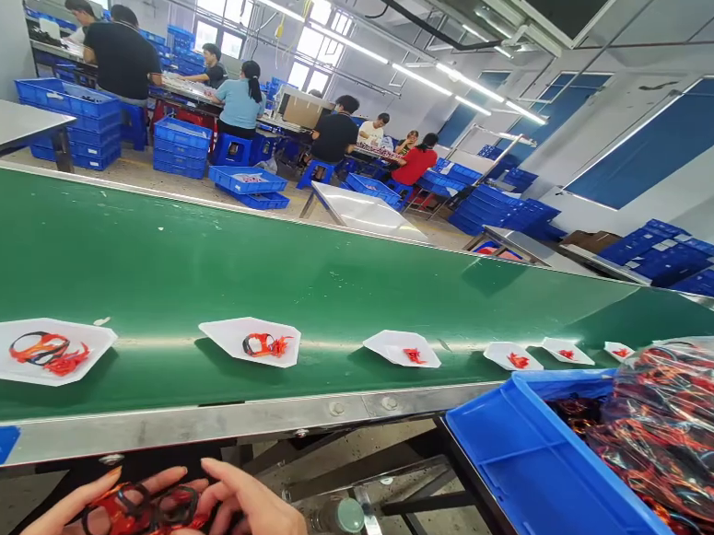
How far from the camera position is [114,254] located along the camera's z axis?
1.255ft

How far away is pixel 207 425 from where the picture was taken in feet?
0.83

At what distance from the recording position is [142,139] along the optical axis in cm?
228.8

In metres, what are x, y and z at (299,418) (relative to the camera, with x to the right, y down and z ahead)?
(-0.063, 0.222, 0.300)

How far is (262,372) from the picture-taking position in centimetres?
32.3

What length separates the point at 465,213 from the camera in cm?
444.8

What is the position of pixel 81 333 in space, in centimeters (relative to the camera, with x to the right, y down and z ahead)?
(-27.9, 8.9, 24.3)

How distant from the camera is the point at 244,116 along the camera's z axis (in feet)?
7.58

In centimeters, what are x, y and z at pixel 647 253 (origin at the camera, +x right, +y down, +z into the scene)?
(543.4, -32.3, 659.4)

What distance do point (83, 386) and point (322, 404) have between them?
0.838ft

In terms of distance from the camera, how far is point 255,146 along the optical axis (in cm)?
303.7

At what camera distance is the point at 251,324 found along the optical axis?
0.35 m

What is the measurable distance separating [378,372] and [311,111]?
319.6 cm

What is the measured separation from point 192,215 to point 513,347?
0.75m

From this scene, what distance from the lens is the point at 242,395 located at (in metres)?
0.29
